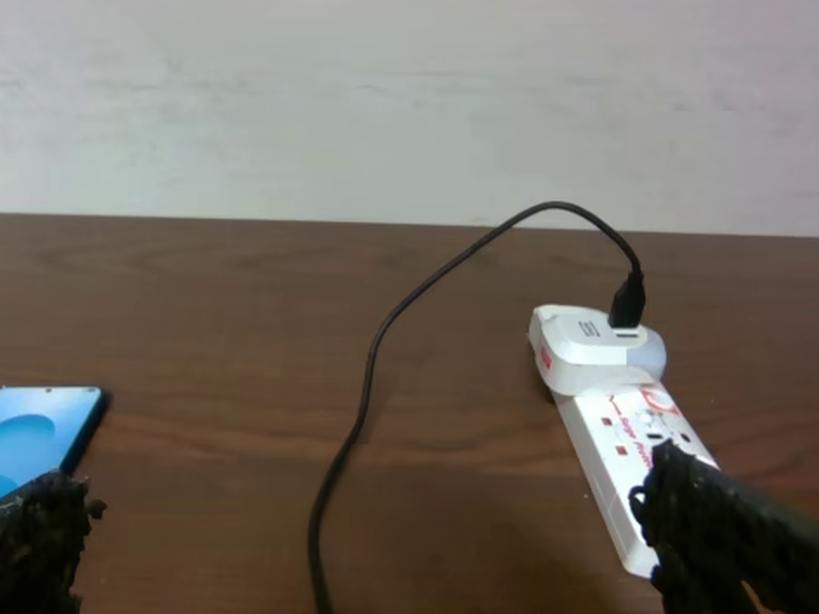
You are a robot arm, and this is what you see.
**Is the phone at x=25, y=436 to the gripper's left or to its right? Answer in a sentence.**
Relative to my fingers, the phone at x=25, y=436 is on my left.

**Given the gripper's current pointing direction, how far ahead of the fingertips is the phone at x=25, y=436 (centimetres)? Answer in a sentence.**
The remaining forward travel before the fingers are even with the phone at x=25, y=436 is 19.3 cm.

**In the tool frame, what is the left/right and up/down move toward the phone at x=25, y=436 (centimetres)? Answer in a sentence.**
Aligning the claw with the phone at x=25, y=436 in gripper coordinates takes 18.8 cm to the left and 13.1 cm down.

